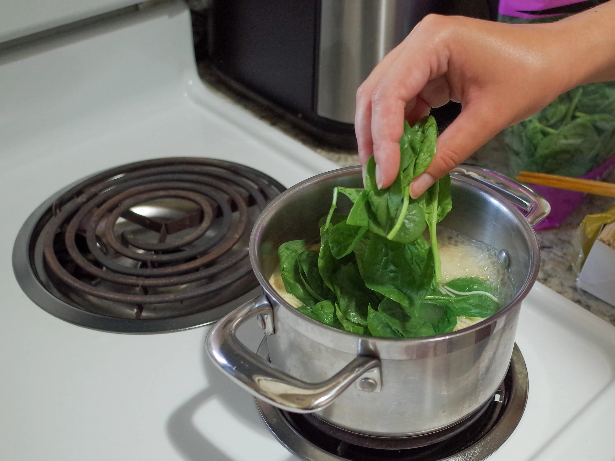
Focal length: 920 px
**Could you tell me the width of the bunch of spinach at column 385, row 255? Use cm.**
13.8 cm.

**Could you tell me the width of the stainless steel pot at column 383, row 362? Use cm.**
18.6 cm.

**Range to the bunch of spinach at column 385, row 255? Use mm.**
644 mm.

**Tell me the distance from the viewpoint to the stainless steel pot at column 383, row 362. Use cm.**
58.3 cm.

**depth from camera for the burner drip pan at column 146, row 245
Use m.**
0.797 m.

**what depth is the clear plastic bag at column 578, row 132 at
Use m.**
0.844 m.

